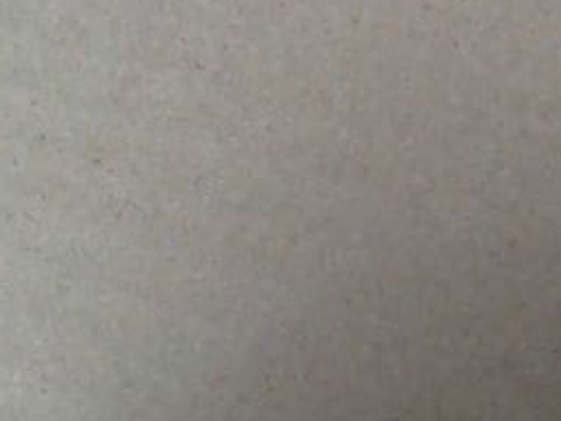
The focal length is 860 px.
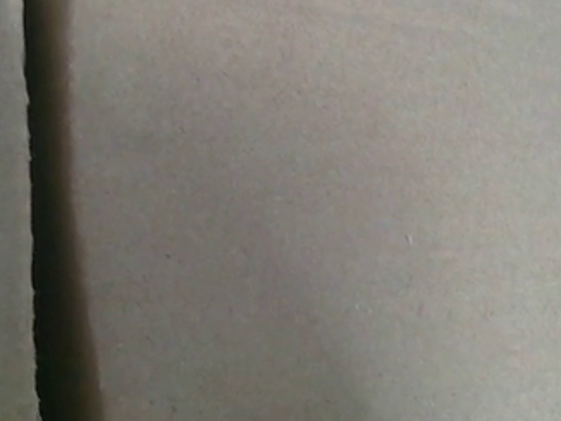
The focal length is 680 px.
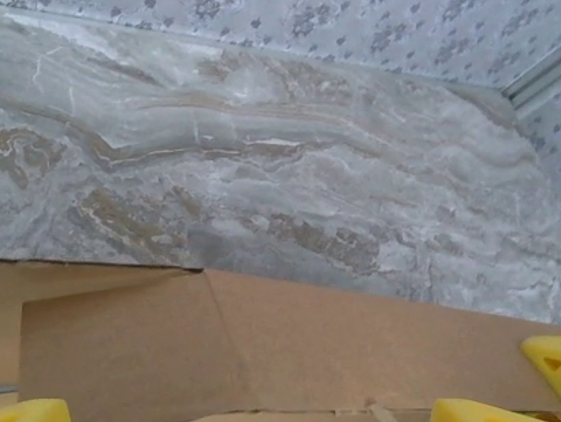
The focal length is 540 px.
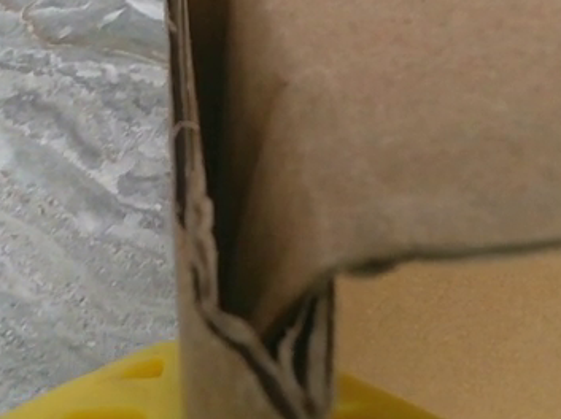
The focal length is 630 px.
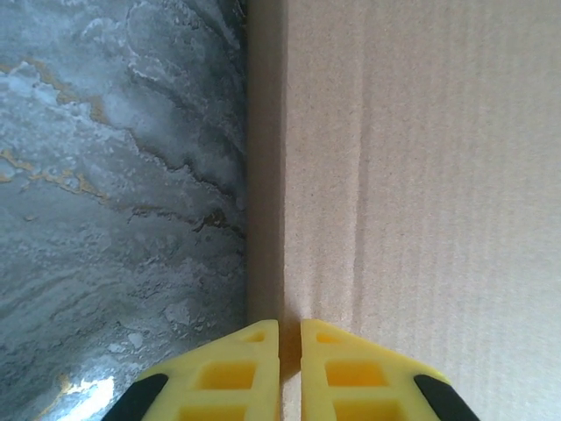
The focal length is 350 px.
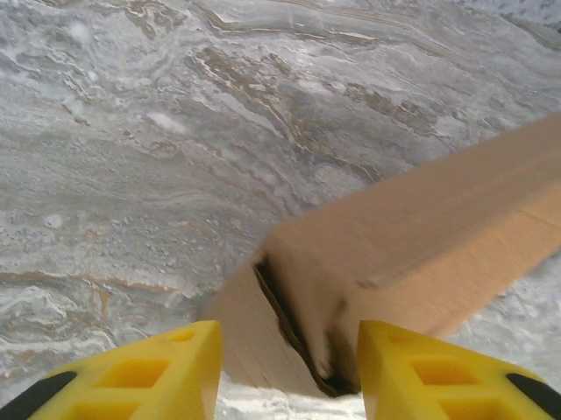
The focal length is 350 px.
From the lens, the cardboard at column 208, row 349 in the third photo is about 13.1 cm away.
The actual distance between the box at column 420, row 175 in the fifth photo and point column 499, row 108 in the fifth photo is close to 4.5 cm.
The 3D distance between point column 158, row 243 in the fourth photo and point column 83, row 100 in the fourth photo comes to 7.4 cm.
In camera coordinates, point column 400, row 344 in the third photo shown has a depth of 16.8 cm.
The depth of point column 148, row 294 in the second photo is 10.4 cm.
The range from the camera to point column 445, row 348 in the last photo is 7.2 cm.
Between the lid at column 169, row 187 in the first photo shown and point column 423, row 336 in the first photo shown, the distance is 3.3 cm.
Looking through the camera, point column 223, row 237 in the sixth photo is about 26.7 cm away.
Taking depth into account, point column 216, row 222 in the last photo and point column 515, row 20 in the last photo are 62.6 cm apart.
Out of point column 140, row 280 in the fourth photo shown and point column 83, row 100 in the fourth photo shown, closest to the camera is point column 140, row 280 in the fourth photo shown.
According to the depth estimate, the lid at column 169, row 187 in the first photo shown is 9.9 cm from the camera.
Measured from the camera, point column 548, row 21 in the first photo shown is 9.1 cm away.
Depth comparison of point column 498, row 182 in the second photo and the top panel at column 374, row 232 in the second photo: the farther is point column 498, row 182 in the second photo.
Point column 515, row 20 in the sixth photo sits 57.1 cm from the camera.
